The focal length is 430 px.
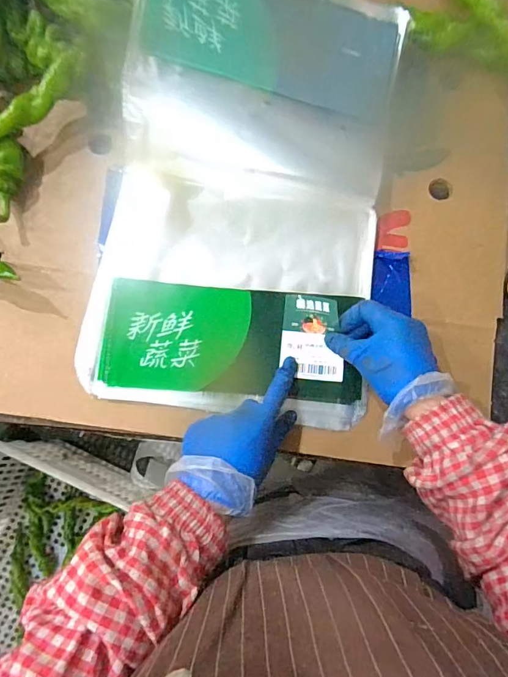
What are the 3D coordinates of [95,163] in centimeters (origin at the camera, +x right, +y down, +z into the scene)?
(-15.5, -17.2, 46.6)

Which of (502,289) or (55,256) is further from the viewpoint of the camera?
(55,256)

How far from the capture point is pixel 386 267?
1.363 ft

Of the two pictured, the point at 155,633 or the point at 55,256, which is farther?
the point at 55,256

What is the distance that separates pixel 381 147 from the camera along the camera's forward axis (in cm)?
42.3

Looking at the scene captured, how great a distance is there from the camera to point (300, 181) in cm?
42.0

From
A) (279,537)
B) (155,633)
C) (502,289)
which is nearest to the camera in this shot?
(155,633)

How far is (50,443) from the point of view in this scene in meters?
1.221

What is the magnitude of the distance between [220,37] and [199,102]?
0.060m

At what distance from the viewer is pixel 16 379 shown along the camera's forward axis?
430 millimetres

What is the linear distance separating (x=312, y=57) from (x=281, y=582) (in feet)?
1.461

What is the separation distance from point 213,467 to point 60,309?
232mm

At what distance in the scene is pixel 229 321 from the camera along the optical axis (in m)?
0.415

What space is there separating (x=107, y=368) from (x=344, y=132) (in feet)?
1.029

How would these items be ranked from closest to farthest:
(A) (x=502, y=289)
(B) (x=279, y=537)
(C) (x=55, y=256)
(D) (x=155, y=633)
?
1. (D) (x=155, y=633)
2. (B) (x=279, y=537)
3. (A) (x=502, y=289)
4. (C) (x=55, y=256)

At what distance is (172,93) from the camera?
1.369ft

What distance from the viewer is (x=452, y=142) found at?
43.2 centimetres

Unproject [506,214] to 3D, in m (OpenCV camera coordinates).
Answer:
(0.253, -0.122, 0.422)

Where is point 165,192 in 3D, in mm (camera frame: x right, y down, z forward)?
(-81, -136, 435)

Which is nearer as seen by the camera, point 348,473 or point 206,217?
point 206,217

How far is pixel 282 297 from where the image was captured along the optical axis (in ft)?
1.337

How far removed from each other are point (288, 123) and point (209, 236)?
0.127 metres

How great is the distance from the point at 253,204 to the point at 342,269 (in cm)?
10.5
